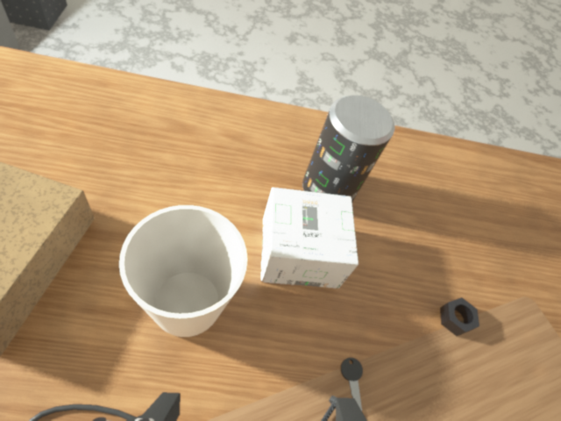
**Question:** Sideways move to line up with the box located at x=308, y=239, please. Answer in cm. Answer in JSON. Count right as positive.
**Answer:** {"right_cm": 3.1}

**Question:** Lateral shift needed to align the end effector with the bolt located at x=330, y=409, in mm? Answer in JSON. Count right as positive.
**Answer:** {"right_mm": 49}

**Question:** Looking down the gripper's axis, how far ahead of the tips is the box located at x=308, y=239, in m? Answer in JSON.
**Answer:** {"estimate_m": 0.206}

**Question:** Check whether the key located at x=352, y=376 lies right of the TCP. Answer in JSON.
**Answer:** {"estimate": true}

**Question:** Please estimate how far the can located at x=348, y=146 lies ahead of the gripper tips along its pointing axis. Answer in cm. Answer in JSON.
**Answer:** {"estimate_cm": 21.4}

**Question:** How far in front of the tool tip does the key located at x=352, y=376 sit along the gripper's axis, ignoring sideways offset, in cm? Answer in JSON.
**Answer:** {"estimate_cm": 20.1}

